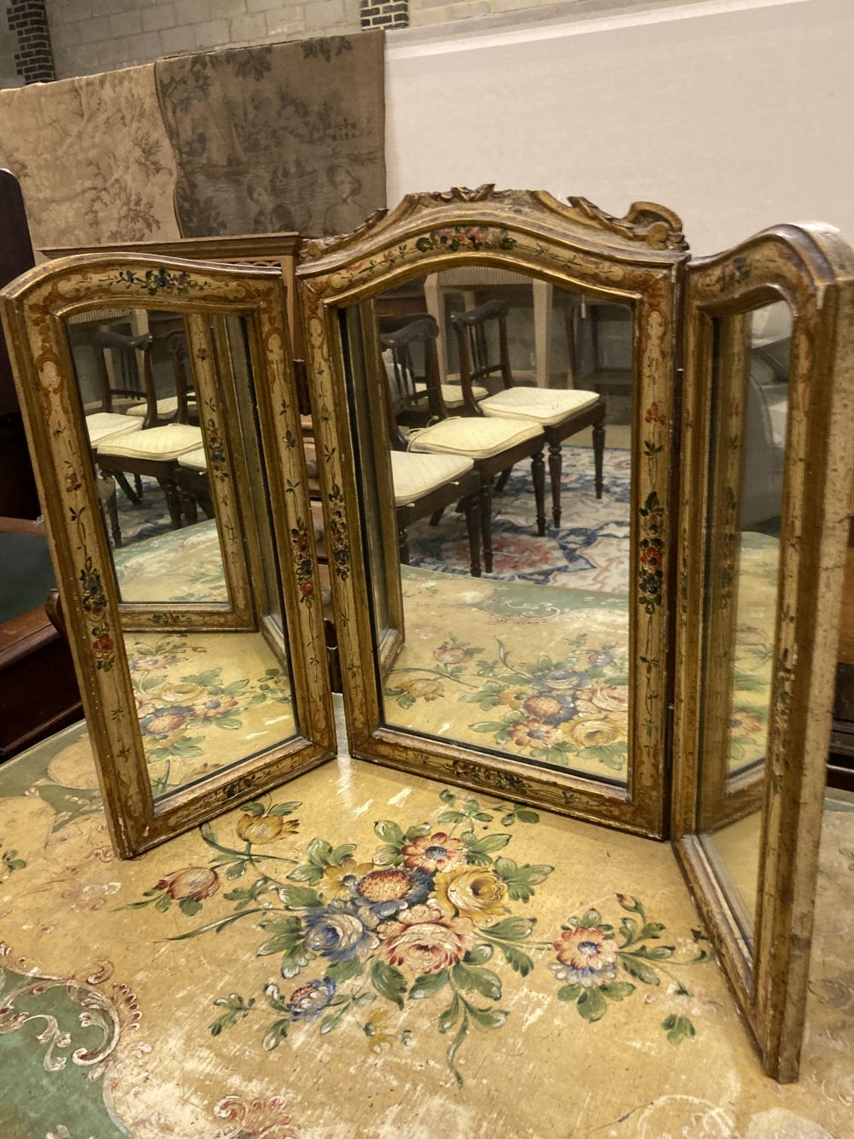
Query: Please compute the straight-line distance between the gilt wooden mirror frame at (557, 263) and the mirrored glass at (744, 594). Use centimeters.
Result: 32.1 centimeters
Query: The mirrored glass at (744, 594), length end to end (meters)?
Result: 0.511 meters
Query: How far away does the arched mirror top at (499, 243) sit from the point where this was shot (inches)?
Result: 44.8 inches
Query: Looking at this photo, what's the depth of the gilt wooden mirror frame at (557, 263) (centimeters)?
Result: 111.4 centimeters
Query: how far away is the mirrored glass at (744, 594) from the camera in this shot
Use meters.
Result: 1.060 meters
